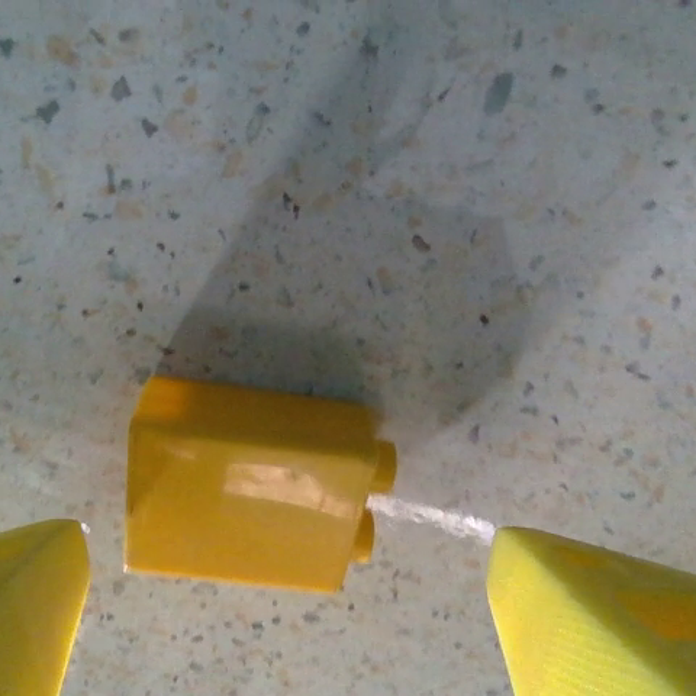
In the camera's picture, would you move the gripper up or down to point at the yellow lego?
up
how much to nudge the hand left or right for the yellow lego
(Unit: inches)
left by 0.2
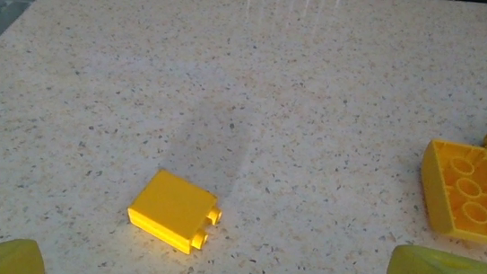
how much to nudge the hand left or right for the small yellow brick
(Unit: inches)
left by 0.8
